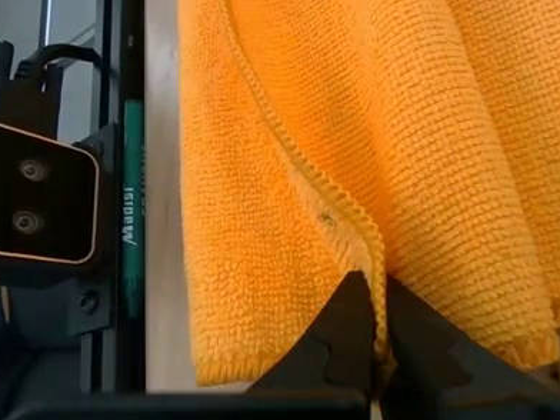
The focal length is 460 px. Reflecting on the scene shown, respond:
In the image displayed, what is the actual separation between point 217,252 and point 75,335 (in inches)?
3.42

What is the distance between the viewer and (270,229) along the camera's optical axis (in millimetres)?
127

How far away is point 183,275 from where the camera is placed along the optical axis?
165 mm

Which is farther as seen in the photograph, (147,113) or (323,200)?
(147,113)

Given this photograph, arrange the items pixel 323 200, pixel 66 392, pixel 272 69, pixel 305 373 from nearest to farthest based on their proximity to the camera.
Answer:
1. pixel 305 373
2. pixel 323 200
3. pixel 272 69
4. pixel 66 392

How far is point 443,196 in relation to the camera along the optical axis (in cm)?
9.5

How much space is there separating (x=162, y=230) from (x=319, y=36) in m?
0.090

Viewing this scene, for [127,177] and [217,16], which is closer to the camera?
[217,16]

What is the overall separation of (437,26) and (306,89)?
0.042 metres

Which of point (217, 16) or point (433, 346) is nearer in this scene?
point (433, 346)

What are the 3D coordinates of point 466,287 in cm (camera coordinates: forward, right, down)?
(8.9, 3.7, 1.6)

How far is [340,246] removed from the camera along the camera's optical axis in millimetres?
114

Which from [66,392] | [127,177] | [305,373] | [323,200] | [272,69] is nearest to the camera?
[305,373]

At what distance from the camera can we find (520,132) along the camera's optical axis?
0.334ft

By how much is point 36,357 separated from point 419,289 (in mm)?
622

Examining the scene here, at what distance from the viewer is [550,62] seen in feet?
0.330

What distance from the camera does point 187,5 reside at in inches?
6.50

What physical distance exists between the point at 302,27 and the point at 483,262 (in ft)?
0.301

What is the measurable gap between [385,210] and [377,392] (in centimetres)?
3.9

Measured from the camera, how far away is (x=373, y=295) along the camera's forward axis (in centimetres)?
8.8

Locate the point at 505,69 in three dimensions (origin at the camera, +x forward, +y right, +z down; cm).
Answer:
(10.7, 5.4, -3.4)

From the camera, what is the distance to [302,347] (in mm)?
68

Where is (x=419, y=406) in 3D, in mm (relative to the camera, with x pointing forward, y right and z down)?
(67, 21, 29)
